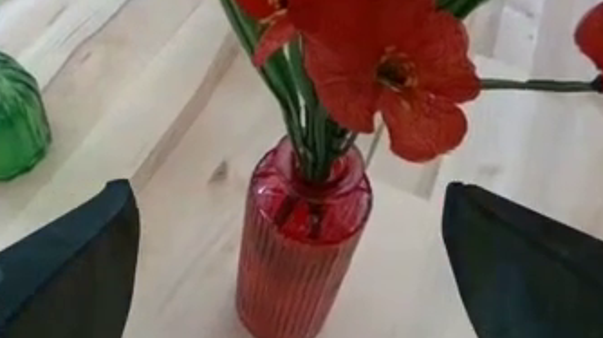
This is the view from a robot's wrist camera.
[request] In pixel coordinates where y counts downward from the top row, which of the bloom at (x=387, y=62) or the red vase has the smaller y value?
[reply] The bloom.
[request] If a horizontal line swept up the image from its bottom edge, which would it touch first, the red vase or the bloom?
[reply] The red vase.
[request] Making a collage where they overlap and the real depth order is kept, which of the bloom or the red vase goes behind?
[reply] The red vase.
